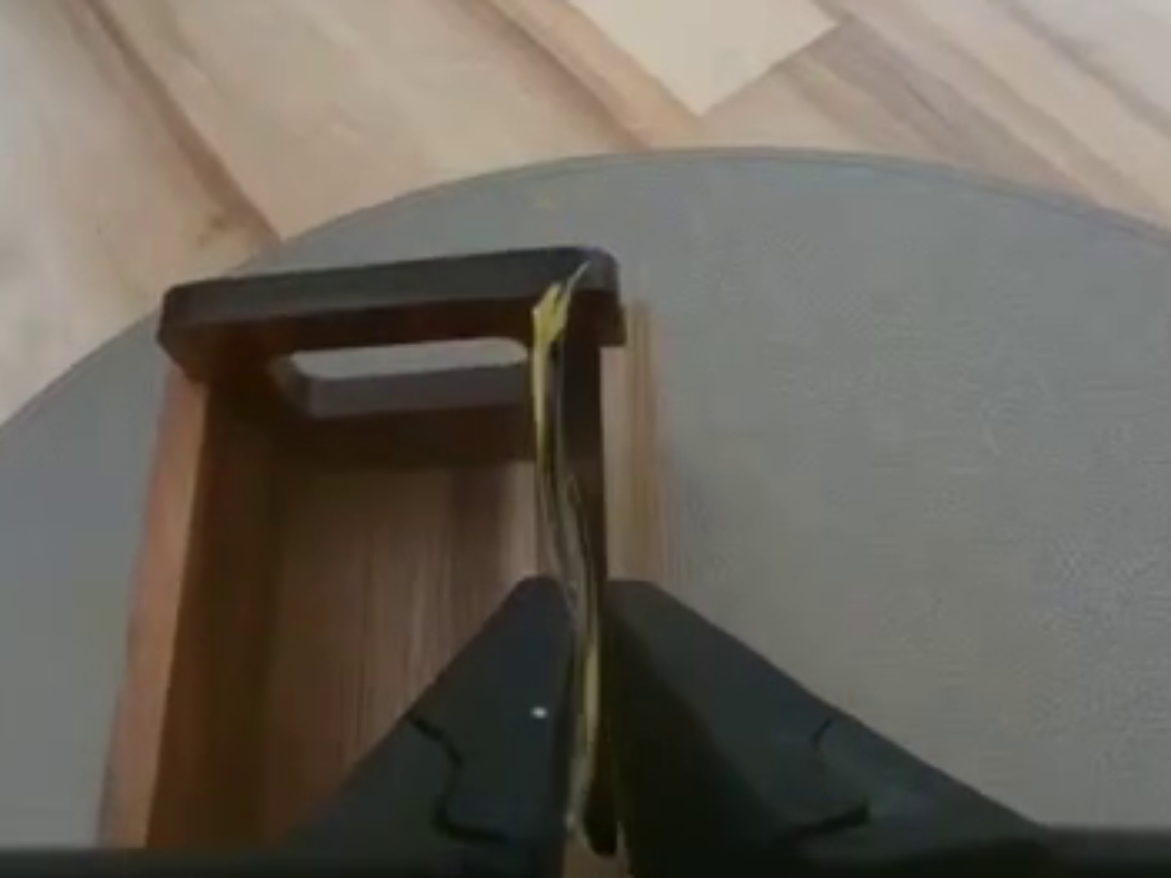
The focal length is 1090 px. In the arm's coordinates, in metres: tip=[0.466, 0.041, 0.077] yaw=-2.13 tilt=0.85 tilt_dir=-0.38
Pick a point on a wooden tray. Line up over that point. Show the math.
Wooden tray: at (341, 502)
Where the gripper would land: (652, 776)
Error right in the image ~ -0.053 m
Error up in the image ~ 0.049 m
Image right, in the arm's axes = (cos(yaw), sin(yaw)) = (cos(-2.13), sin(-2.13)) = (-0.531, -0.848)
Image up, in the arm's axes = (-sin(yaw), cos(yaw)) = (0.848, -0.531)
Move = error right * image right + error up * image up = -0.053 * (-0.531, -0.848) + 0.049 * (0.848, -0.531) = (0.070, 0.019) m
Goal = tip + move = (0.466, 0.041) + (0.070, 0.019) = (0.536, 0.060) m
Distance to move = sqrt(0.070**2 + 0.019**2) = 0.073 m
Lined up before the move (within 0.02 m)? 0.073 >= 0.02, so no
